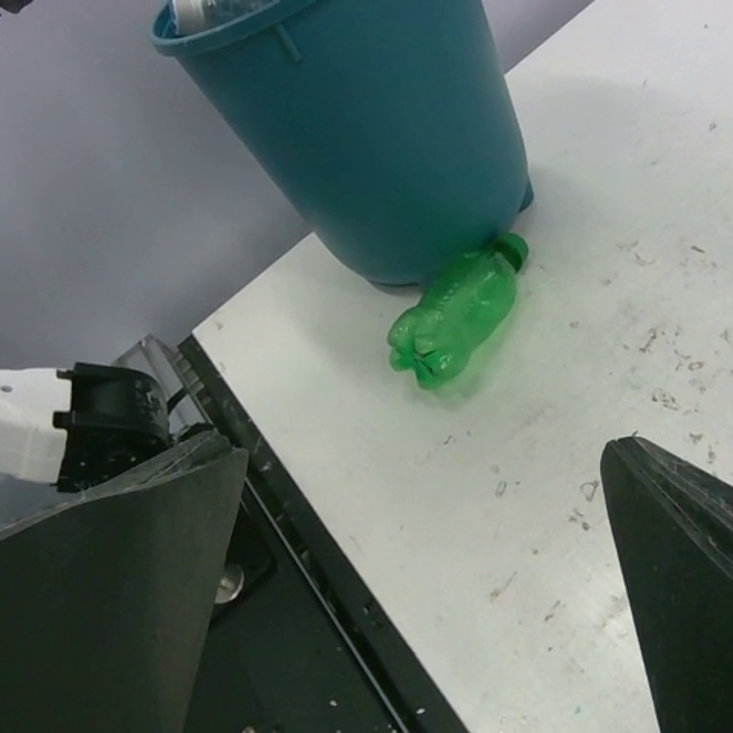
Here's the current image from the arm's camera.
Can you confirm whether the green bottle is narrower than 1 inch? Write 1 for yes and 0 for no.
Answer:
0
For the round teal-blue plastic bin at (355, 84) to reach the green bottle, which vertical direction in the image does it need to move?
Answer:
down
